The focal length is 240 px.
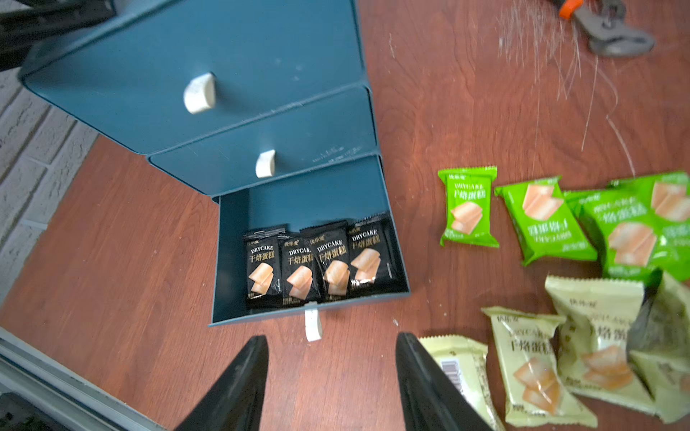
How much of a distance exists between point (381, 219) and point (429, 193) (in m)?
0.066

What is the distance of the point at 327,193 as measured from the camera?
307mm

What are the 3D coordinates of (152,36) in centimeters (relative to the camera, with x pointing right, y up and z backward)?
(-9.5, 8.5, -12.5)

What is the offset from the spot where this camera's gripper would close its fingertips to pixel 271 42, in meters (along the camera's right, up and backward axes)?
(-0.035, 0.136, -0.035)

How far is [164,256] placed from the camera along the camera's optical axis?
0.357 metres

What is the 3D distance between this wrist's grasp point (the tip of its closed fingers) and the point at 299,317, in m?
0.183

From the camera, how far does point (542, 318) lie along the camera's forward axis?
0.184 meters

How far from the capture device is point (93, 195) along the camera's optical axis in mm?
463

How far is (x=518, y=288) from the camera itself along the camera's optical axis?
0.217 m

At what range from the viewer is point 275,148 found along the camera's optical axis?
0.673 feet

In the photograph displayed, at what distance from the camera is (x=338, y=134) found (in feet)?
0.647

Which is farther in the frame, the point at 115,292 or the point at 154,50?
the point at 115,292

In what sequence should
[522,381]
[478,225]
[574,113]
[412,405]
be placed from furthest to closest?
[574,113] → [478,225] → [522,381] → [412,405]

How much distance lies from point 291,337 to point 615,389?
257mm

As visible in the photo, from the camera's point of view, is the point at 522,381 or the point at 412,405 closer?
the point at 412,405

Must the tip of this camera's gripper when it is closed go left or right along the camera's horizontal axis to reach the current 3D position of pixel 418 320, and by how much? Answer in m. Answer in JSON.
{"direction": "right", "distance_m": 0.079}

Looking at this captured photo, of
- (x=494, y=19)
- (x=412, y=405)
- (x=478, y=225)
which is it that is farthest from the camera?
(x=494, y=19)

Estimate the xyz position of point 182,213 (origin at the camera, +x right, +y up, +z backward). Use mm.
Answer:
(-238, -1, -377)

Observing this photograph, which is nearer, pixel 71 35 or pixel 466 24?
pixel 71 35

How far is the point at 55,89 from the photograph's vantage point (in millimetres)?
144

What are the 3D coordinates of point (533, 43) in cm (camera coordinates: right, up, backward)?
(24.8, 19.7, -30.2)

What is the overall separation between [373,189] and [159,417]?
13.54 inches

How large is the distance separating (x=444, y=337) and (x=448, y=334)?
0.60 inches

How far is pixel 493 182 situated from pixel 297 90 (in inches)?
8.71

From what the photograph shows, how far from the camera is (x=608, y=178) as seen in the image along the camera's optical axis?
0.748 ft

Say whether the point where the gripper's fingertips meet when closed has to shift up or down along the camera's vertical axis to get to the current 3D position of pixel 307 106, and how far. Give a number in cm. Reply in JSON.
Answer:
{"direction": "up", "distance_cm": 12.0}

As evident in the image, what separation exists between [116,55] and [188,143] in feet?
0.226
